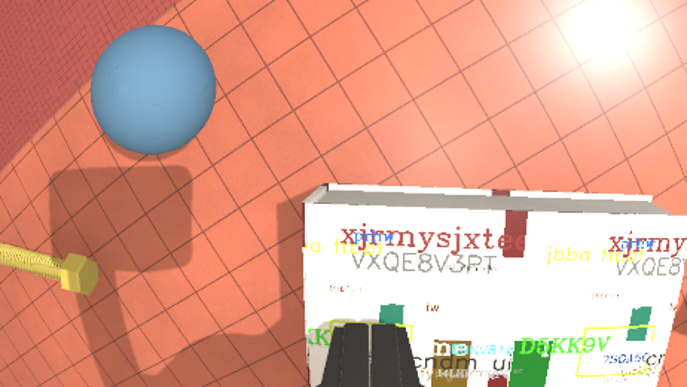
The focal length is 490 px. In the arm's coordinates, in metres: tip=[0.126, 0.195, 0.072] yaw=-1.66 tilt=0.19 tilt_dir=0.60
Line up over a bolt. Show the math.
Bolt: pixel (66, 271)
Where the gripper would land: (371, 348)
Error right in the image: about -0.128 m
Error up in the image: about 0.008 m
Image right, in the arm's axes = (cos(yaw), sin(yaw)) = (cos(-1.66), sin(-1.66)) = (-0.089, -0.996)
Image up, in the arm's axes = (-sin(yaw), cos(yaw)) = (0.996, -0.089)
Move = error right * image right + error up * image up = -0.128 * (-0.089, -0.996) + 0.008 * (0.996, -0.089) = (0.019, 0.127) m
Goal = tip + move = (0.126, 0.195) + (0.019, 0.127) = (0.145, 0.322) m
Distance to move = sqrt(0.019^2 + 0.127^2) = 0.128 m
Lined up before moving (within 0.02 m)? 0.128 >= 0.02, so no
